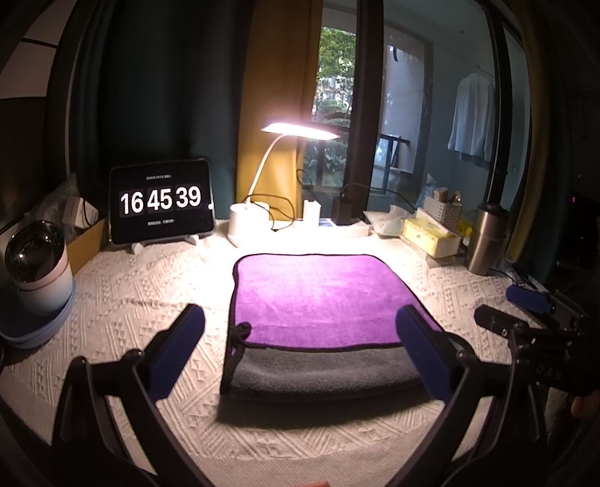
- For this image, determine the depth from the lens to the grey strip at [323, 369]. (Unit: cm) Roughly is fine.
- That's 22 cm.
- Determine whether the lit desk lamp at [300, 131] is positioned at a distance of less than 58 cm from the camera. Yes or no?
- yes
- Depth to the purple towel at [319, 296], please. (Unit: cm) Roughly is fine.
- About 35 cm from the camera.
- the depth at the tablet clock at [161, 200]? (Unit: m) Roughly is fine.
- About 0.44 m.
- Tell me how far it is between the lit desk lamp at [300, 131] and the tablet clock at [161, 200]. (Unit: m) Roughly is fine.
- Somewhere around 0.33 m.
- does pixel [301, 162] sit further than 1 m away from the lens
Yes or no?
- no
